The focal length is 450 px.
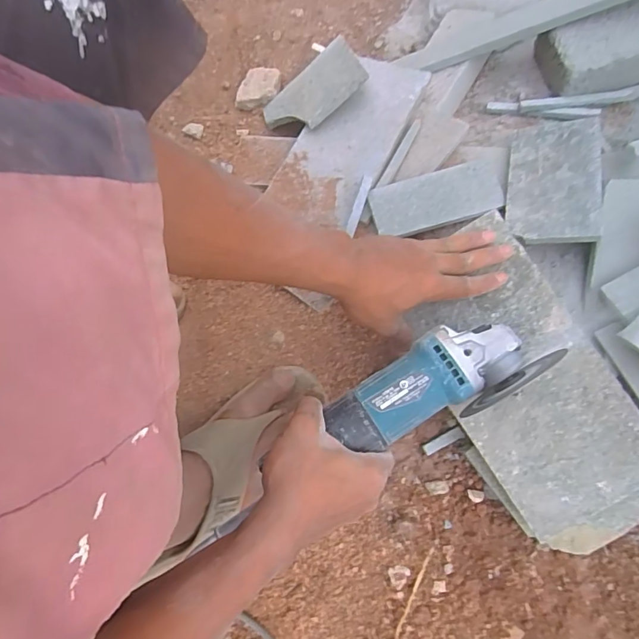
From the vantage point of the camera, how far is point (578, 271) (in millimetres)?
532

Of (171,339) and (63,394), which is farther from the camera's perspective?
(171,339)

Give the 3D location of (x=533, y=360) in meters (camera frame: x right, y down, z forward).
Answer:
(0.213, 0.041, 0.453)

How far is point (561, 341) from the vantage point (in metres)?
0.450

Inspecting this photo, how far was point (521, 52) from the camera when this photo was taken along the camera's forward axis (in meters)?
0.642

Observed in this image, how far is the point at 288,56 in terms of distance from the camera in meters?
0.711

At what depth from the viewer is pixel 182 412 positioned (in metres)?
0.507

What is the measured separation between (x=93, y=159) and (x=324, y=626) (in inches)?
19.73

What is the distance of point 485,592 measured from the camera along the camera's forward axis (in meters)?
0.469

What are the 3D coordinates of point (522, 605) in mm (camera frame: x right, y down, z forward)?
(209, 296, 470)

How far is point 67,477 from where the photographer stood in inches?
4.85

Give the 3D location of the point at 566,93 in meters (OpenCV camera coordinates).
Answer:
(0.315, -0.289, 0.580)

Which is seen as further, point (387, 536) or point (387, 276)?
point (387, 536)

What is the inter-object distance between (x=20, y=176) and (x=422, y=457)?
470 mm

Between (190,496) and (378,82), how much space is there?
1.769 feet

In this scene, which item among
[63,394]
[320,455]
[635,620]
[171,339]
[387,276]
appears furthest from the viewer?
[635,620]

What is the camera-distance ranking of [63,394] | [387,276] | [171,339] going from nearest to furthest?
[63,394] → [171,339] → [387,276]

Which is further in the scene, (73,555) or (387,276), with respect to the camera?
(387,276)

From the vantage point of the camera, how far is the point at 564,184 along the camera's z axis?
1.656 feet

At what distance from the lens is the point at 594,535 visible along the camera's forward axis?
0.465 meters

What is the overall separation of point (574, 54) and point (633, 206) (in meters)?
0.211

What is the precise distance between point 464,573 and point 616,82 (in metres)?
0.608

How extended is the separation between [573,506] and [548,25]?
559mm
